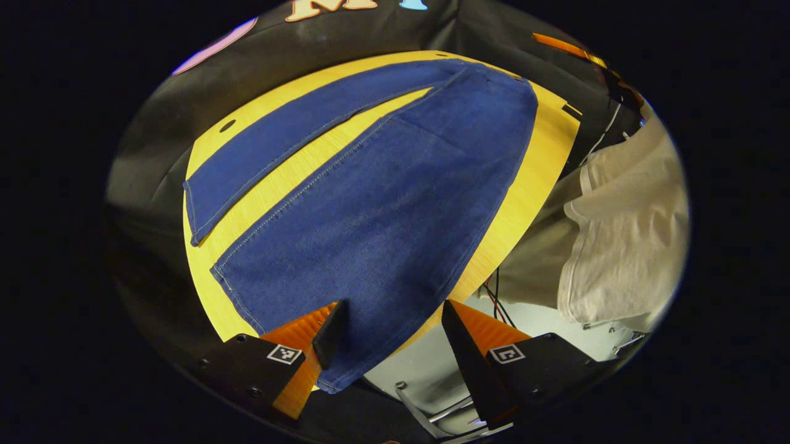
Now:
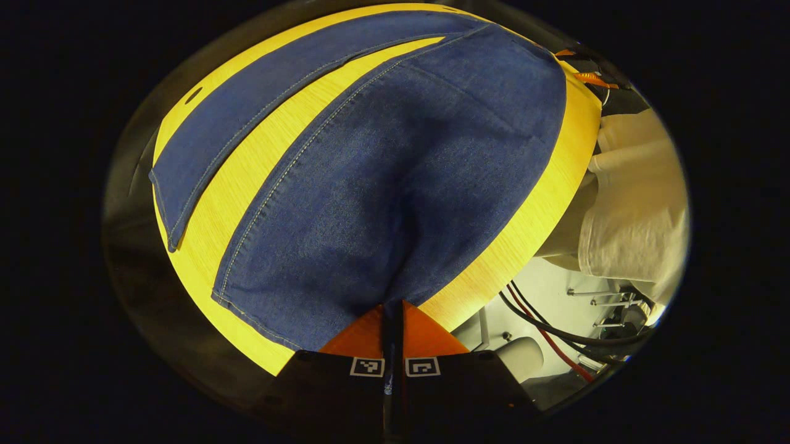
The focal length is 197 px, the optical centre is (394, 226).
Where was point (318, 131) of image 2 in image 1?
[329, 168]
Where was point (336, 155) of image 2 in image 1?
[340, 181]
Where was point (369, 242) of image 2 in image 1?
[357, 238]
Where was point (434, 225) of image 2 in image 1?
[407, 225]
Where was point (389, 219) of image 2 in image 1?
[373, 222]
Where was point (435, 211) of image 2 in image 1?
[407, 216]
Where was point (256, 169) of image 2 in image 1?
[283, 190]
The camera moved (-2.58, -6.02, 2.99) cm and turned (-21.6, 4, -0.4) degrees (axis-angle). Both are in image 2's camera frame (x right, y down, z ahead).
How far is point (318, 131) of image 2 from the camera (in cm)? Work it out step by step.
Same point in image 1: (329, 168)
Lens distortion: too large to triangulate
Estimated depth: about 11.9 cm
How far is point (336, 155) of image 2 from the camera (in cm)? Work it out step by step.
Same point in image 1: (340, 181)
Lens distortion: too large to triangulate
Estimated depth: about 11.8 cm
